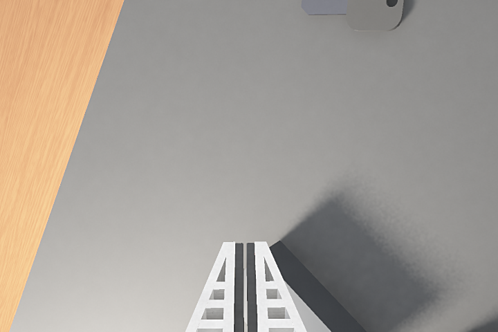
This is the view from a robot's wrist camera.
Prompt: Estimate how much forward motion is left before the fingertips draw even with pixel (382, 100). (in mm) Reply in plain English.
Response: Around 64 millimeters to go.

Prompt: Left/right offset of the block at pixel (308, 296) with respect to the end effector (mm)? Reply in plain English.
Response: It's 26 millimeters to the right.

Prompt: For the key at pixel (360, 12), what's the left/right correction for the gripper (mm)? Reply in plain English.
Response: That's 43 millimeters to the right.

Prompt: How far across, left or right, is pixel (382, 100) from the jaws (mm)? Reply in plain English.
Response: It's 52 millimeters to the right.

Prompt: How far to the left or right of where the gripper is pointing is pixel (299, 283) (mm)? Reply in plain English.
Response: It comes to 22 millimeters to the right.

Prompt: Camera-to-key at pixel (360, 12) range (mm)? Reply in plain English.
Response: It's roughly 165 millimeters from the lens.

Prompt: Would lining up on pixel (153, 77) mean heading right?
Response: nope

